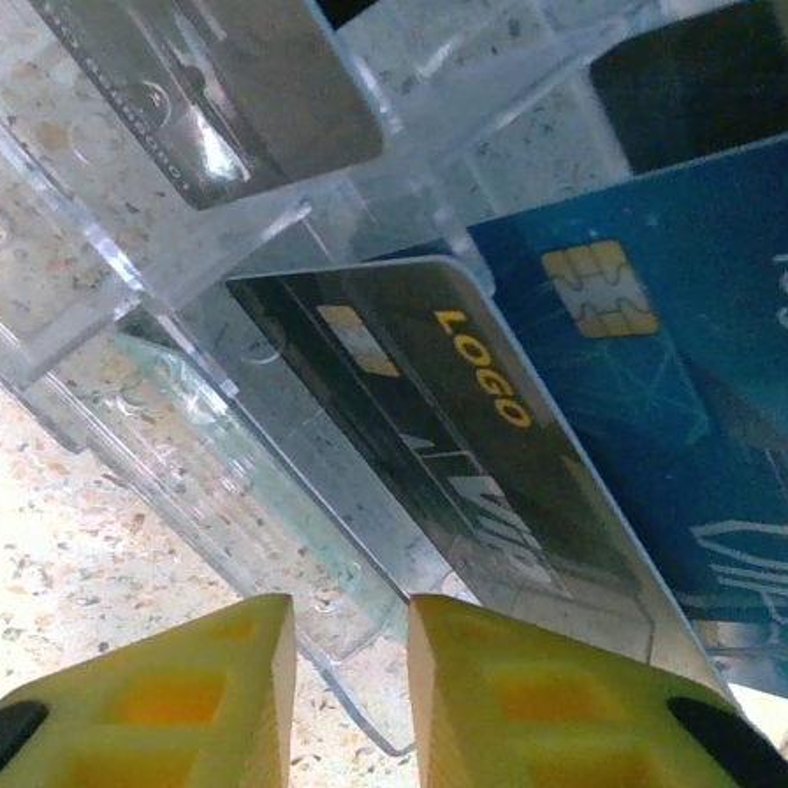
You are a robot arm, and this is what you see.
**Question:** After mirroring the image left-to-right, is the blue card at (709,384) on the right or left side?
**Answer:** left

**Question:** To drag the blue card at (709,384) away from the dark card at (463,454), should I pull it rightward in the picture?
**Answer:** yes

